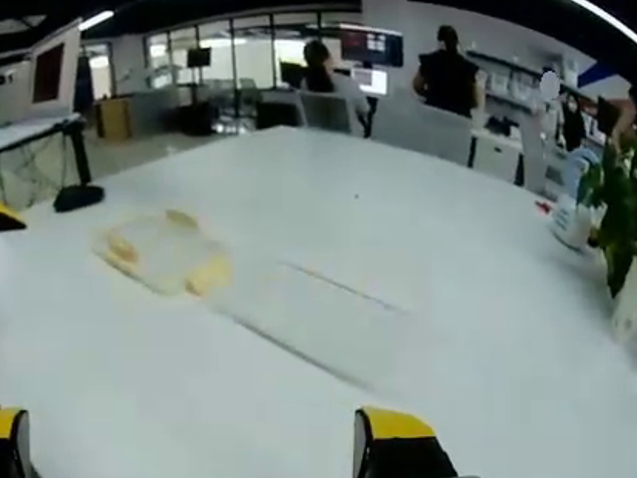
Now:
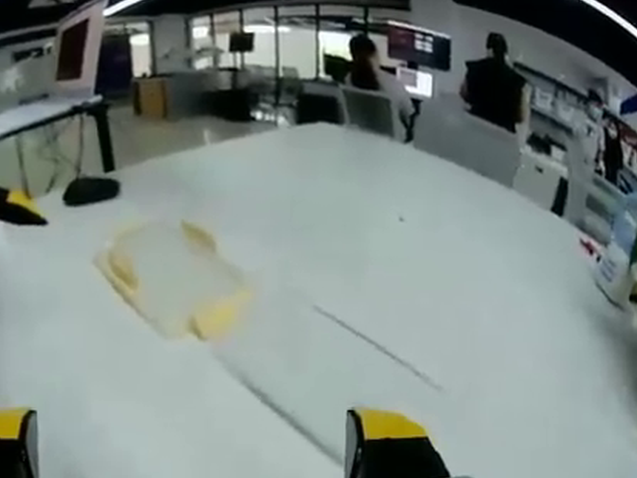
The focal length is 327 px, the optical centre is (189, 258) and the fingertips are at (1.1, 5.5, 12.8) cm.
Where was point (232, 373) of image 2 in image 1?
[227, 316]
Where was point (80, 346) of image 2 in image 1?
[92, 312]
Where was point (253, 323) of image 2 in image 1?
[240, 279]
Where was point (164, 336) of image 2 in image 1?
[163, 296]
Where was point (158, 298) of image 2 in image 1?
[155, 269]
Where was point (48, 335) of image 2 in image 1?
[60, 309]
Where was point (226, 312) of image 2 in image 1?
[216, 274]
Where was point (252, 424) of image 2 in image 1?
[251, 352]
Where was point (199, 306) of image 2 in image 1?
[192, 271]
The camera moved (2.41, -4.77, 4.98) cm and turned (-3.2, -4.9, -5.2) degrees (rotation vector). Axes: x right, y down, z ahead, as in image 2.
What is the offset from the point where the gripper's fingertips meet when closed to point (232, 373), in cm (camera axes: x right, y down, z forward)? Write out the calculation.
In image 1: (227, 316)
Lens distortion: too large to triangulate
Depth ≈ 24.1 cm
Right of the camera ≈ 3.3 cm
Down from the camera ≈ 8.9 cm
Offset = (right, down, depth) - fingertips = (3.3, 8.9, 24.1) - (1.1, 5.5, 12.8) = (2.2, 3.4, 11.3) cm
Is that point where the fingertips would close? no
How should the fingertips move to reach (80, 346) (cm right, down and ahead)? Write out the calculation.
In image 1: (92, 312)
Lens distortion: small
With the camera's turn undone = (92, 312) rotated by (3.2, 4.9, 5.2) degrees = (119, 285)
Shift in y = 285 - 346 = -61 px
Pixels from centre = 285 - 258 = 27 px
Depth = (focal length · move down - pixels from centre · move ahead) / shift = (327 · (-4.77) - 27 · 4.98) / (-61) = (-1559.79 - 134.46) / (-61) = -1694.25 / (-61) = 27.8 cm
Right of the camera ≈ -9.8 cm
Down from the camera ≈ 7.9 cm
Offset = (right, down, depth) - fingertips = (-9.8, 7.9, 27.8) - (1.1, 5.5, 12.8) = (-10.9, 2.4, 15.0) cm
Is that point where the fingertips would close? no
